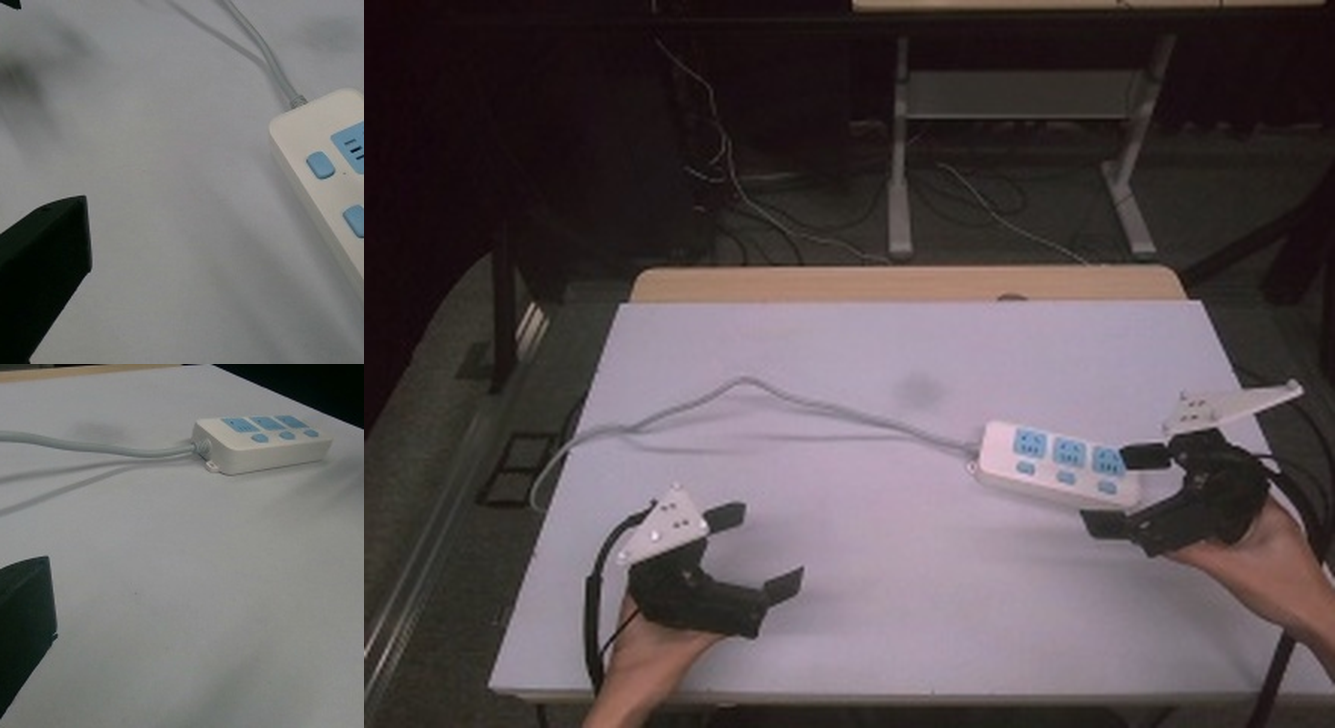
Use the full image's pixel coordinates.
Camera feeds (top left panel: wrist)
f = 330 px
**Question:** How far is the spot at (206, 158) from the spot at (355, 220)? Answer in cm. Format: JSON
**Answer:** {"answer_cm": 12.1}

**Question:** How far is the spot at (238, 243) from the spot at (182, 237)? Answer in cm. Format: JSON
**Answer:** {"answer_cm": 4.0}

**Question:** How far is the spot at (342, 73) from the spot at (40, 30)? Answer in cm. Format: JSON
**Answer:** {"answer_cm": 36.5}

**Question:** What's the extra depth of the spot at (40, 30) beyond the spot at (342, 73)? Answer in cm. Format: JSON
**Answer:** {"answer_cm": 16.5}

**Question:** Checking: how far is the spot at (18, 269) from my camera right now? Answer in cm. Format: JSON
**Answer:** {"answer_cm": 6.6}

